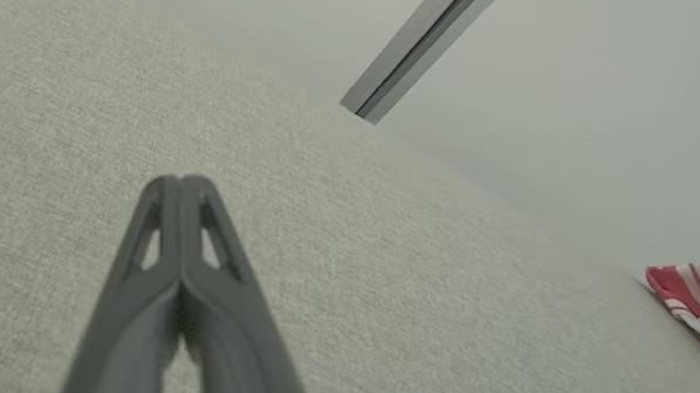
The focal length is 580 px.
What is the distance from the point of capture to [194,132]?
29.0cm

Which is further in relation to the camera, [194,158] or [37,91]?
[194,158]

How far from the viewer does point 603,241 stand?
0.967 metres

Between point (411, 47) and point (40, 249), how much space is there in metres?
0.630

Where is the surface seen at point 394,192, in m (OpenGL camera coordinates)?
(0.027, 0.003, -0.392)

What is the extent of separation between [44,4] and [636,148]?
0.788m

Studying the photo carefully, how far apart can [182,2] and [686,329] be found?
23.61 inches

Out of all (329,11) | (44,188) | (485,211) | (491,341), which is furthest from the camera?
(329,11)

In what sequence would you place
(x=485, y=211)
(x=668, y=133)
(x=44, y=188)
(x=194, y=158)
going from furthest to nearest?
(x=668, y=133) → (x=485, y=211) → (x=194, y=158) → (x=44, y=188)

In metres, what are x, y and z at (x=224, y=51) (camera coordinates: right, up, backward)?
(-0.089, 0.106, -0.411)

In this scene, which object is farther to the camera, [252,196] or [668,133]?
[668,133]

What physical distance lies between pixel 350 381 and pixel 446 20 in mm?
587

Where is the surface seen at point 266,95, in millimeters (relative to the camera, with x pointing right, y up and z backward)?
(-56, 69, -390)

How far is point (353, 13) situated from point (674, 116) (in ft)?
1.416

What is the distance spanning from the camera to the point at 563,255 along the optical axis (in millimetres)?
516

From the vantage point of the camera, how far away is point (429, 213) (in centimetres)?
40.3

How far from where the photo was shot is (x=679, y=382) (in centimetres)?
45.7

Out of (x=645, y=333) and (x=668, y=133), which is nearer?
(x=645, y=333)

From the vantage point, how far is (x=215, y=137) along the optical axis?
30.0cm

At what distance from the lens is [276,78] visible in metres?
0.433

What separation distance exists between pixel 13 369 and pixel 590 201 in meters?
0.876

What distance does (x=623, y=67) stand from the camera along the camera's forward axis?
796mm

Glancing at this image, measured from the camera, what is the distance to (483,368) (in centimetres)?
30.9
